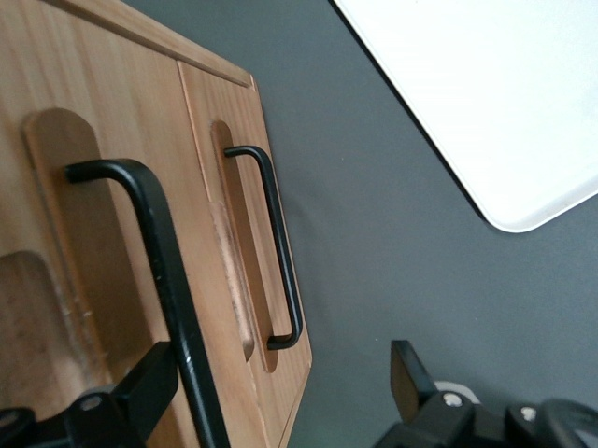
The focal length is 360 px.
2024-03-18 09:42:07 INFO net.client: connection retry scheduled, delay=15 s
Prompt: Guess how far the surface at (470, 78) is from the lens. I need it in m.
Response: 0.343 meters

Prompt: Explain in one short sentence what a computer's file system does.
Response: It organizes how files are stored and found on a storage device.

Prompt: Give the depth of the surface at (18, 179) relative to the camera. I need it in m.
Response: 0.116 meters

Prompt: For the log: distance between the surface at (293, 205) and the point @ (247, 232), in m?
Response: 0.130 meters

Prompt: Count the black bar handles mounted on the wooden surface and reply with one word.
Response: Two

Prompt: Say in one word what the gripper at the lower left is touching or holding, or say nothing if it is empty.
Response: Handle

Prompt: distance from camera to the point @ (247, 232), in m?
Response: 0.290 meters

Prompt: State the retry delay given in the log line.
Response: 15 s

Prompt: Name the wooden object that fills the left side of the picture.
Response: a wooden cabinet

